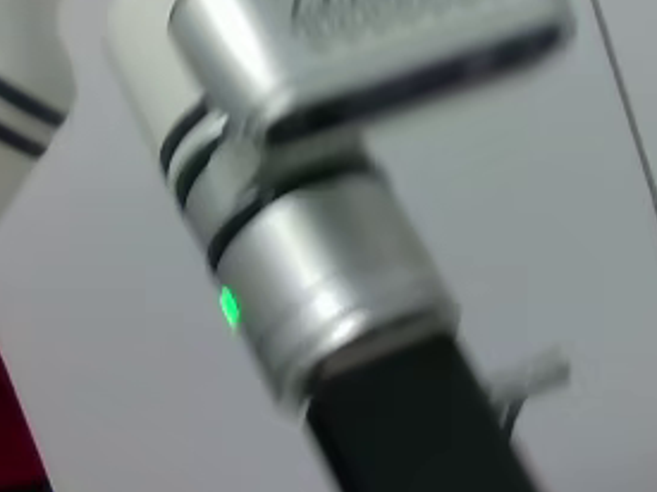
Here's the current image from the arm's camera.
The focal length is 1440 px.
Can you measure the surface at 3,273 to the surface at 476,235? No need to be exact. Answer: 28 cm.
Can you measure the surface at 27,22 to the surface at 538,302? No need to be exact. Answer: 41 cm.
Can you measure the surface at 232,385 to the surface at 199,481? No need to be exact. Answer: 6 cm.
